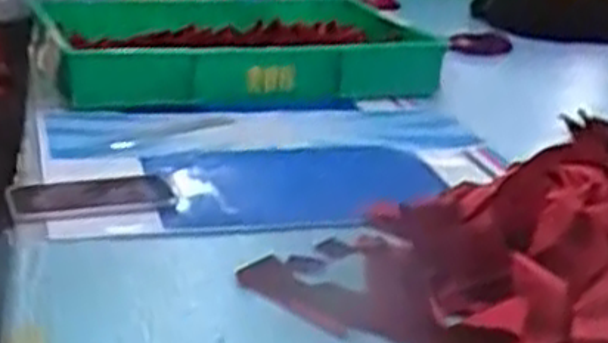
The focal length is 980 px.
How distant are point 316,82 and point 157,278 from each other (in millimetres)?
514

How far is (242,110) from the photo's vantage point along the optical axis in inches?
48.43

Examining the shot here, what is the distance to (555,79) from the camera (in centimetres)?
204.2

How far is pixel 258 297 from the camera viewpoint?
81.1cm

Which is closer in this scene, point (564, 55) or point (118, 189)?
point (118, 189)

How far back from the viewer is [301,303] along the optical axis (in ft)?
2.632

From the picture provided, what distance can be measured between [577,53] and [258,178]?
3.715ft

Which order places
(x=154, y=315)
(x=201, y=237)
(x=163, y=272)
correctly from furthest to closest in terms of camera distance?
(x=201, y=237) → (x=163, y=272) → (x=154, y=315)

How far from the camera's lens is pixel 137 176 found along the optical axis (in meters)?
1.010

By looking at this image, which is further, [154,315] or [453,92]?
[453,92]

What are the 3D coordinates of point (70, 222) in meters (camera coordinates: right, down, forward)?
(-0.222, 0.048, 0.920)

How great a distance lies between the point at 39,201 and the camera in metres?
0.918

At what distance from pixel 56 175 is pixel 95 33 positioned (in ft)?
1.622

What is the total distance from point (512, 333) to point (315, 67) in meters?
0.625

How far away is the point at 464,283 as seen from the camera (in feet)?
2.587

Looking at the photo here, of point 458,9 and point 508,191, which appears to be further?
point 458,9

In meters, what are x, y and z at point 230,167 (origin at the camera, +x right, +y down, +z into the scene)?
(-0.083, -0.004, 1.106)

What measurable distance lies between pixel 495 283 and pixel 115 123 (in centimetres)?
56.6

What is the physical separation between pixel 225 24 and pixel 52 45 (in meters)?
0.274

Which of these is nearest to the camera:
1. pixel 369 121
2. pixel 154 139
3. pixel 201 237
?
pixel 201 237

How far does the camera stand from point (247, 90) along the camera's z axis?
1.286 meters

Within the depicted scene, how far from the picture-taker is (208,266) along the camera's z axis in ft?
2.763

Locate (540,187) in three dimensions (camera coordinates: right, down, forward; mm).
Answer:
(204, 14, 860)
